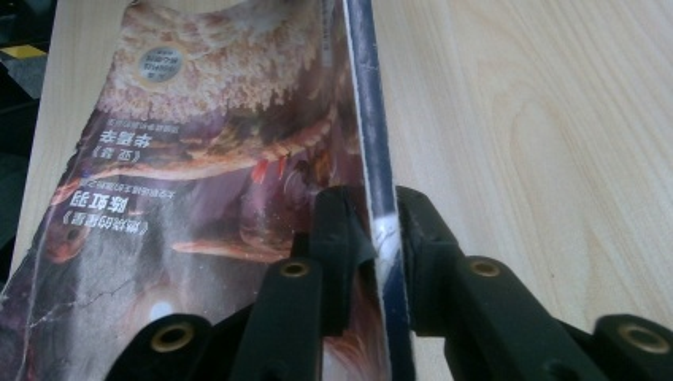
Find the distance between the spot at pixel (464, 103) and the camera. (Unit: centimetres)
18 cm
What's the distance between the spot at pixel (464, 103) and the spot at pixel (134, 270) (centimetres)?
17 cm
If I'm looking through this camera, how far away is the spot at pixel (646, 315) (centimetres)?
14 cm
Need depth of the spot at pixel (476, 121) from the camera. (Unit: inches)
7 in
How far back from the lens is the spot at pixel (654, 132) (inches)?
7 in
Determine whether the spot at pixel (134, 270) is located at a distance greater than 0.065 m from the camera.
yes
